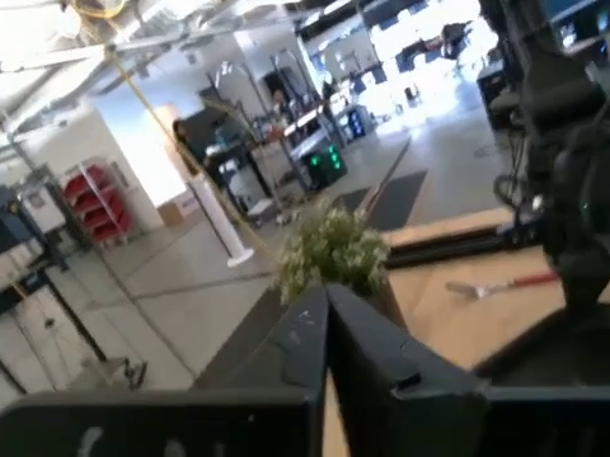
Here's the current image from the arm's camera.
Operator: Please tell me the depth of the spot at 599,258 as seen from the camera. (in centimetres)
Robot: about 42.9 centimetres
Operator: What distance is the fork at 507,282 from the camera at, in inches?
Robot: about 25.2 inches
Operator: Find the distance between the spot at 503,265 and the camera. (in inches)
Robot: about 27.0 inches
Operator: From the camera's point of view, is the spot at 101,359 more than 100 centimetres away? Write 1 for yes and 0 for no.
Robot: 1
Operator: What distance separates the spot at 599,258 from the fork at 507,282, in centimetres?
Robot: about 21.7 centimetres
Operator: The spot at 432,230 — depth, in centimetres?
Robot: about 88.3 centimetres
